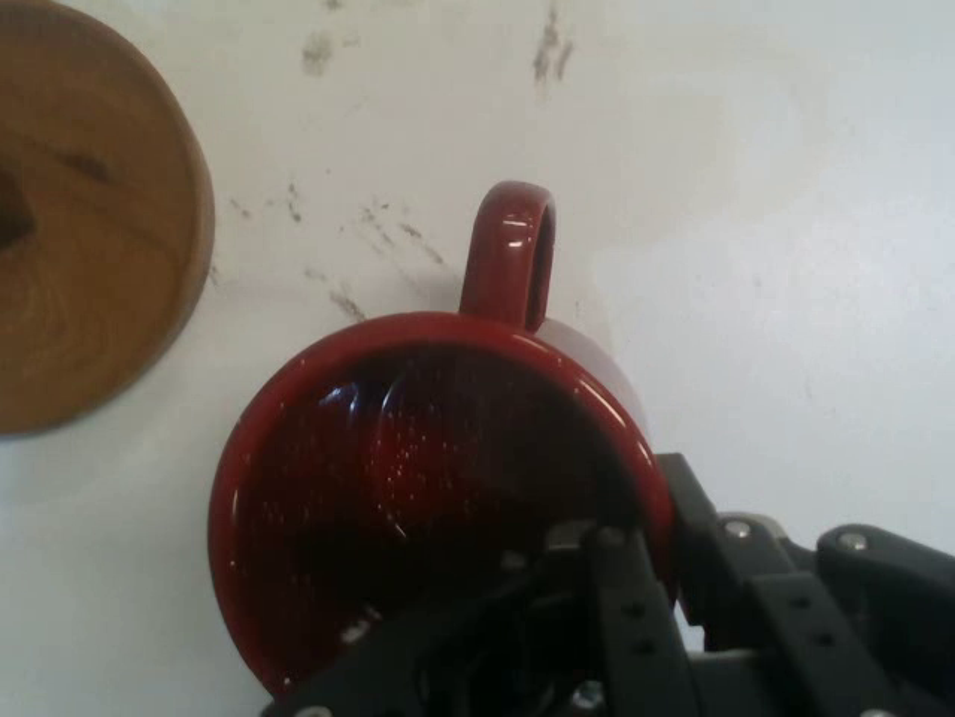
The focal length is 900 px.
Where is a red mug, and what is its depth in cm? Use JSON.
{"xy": [420, 447], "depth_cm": 22.6}
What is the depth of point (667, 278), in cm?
30.4
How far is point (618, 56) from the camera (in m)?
0.31
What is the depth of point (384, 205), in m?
0.31
